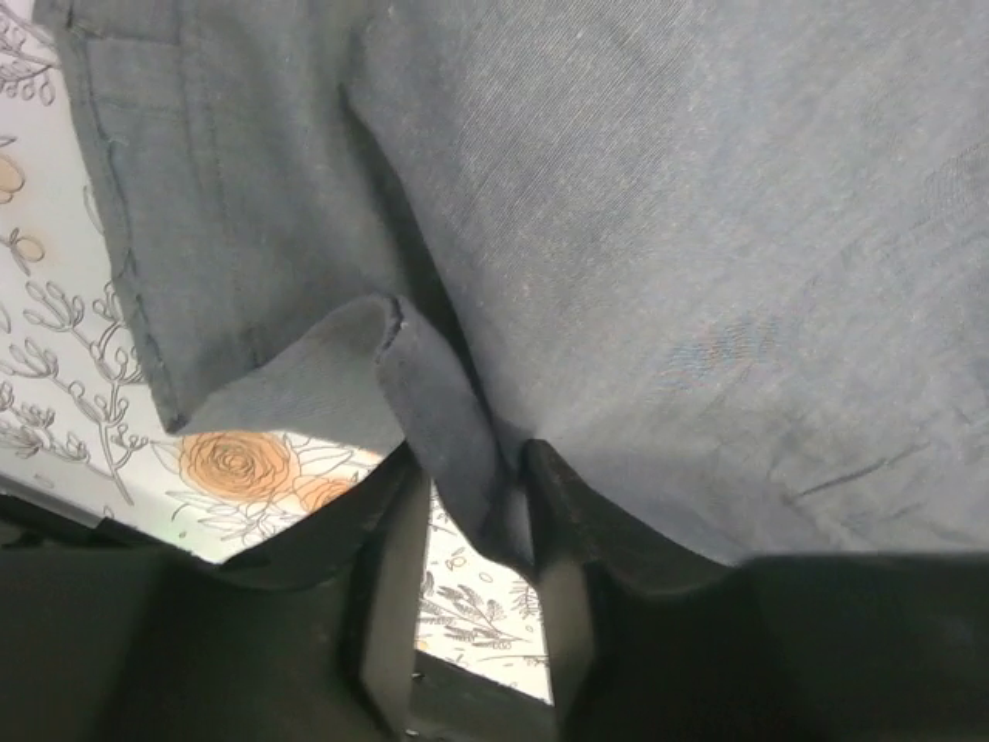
Query: How much space is there between your fingertips and the grey shirt at (450, 419)?
Result: Around 0.7 in to the grey shirt at (450, 419).
